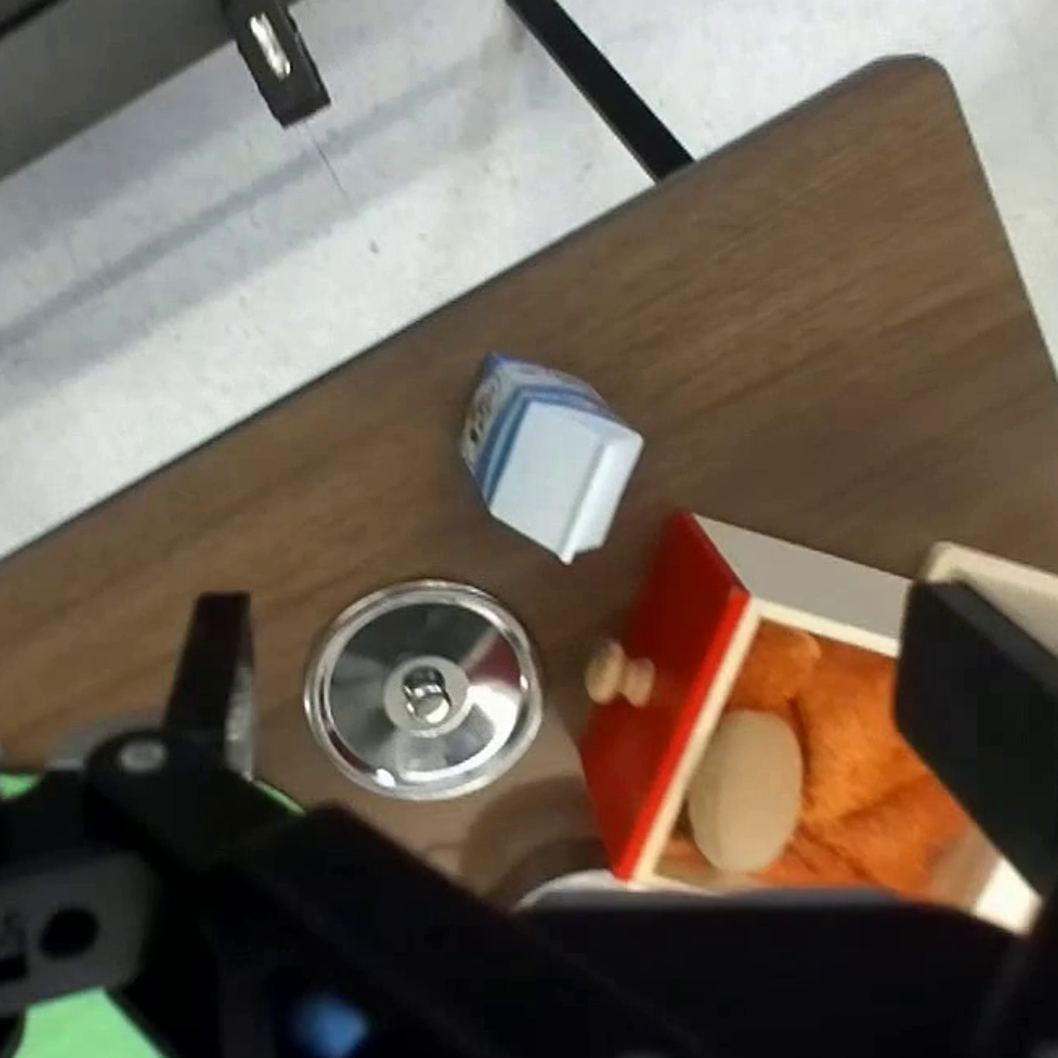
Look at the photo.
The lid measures 95 mm across.
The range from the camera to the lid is 484 mm.
